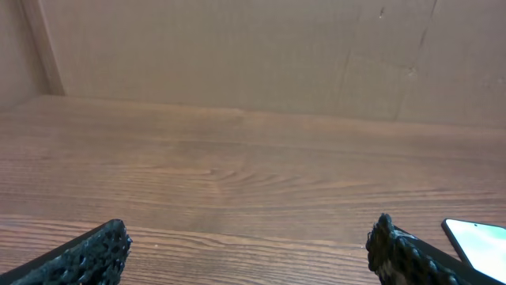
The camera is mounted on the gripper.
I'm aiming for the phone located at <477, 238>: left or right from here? Right.
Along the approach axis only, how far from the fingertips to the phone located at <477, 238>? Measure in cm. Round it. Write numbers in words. Fifteen centimetres.
